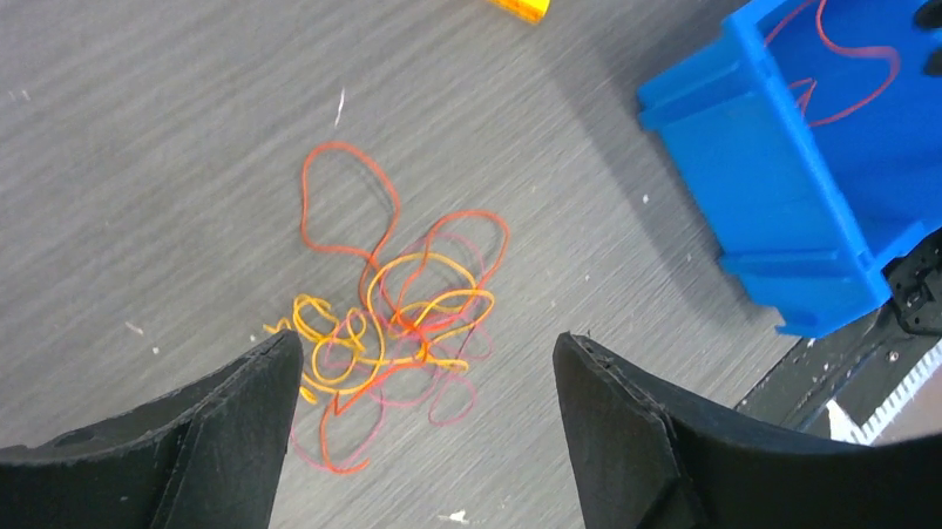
Q1. How big is the sideways gap from the hand to the blue bin near (819,197), and which way? Use inches. Round it.
A1. 9 to the right

Q2. Going 4 inches along the direction the fingers point: short of the blue bin near (819,197) still? Yes or no?
A2. yes

